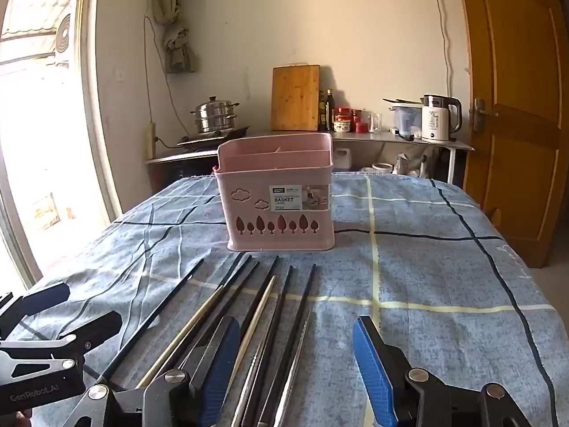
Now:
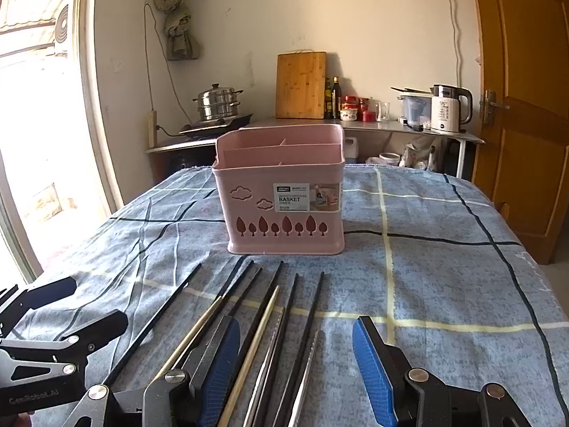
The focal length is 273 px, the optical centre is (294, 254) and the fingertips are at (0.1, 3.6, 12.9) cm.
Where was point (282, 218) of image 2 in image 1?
[277, 217]
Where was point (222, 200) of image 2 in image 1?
[223, 201]
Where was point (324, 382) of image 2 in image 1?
[315, 354]
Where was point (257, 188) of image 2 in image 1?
[254, 189]
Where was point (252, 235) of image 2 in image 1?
[250, 233]
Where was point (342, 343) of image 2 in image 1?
[331, 321]
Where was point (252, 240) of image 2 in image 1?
[250, 238]
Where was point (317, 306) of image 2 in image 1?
[309, 292]
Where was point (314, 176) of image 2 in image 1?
[306, 178]
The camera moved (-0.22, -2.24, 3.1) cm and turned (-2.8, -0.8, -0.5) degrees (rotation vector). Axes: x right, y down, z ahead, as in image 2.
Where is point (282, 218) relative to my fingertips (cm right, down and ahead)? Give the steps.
In image 1: (277, 217)
Lens distortion: small
Without the rotation = (277, 217) rotated by (2.8, 0.8, 0.5) degrees = (281, 203)
Parallax in y = 203 - 218 = -15 px
Pixels from centre = 203 - 254 = -51 px
Depth = (focal length × move down - pixels from centre × move ahead) / parallax = (273 × (-2.24) - (-51) × 3.1) / (-15) = (-611.52 - (-158.1)) / (-15) = -453.42 / (-15) = 30.2 cm
Right of the camera = (x - centre x) × depth / focal length = (282 - 294) × 30.2 / 273 = -1.3 cm
Down from the camera = (y - centre y) × depth / focal length = (218 - 254) × 30.2 / 273 = -4.0 cm
From the fingertips = (right, down, depth) - fingertips = (-1.3, -4.0, 30.2) - (0.1, 3.6, 12.9) = (-1.4, -7.6, 17.3) cm
Between the fingers? no
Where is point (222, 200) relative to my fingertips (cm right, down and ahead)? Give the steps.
In image 1: (223, 201)
Lens distortion: small
Without the rotation = (223, 201) rotated by (2.8, 0.8, 0.5) degrees = (227, 187)
Parallax in y = 187 - 200 = -13 px
Pixels from centre = 187 - 254 = -67 px
Depth = (focal length × move down - pixels from centre × move ahead) / parallax = (273 × (-2.24) - (-67) × 3.1) / (-13) = (-611.52 - (-207.7)) / (-13) = -403.82 / (-13) = 31.1 cm
Right of the camera ≈ -8.5 cm
Down from the camera ≈ -6.4 cm
From the fingertips = (right, down, depth) - fingertips = (-8.5, -6.4, 31.1) - (0.1, 3.6, 12.9) = (-8.6, -10.0, 18.2) cm
Between the fingers? no
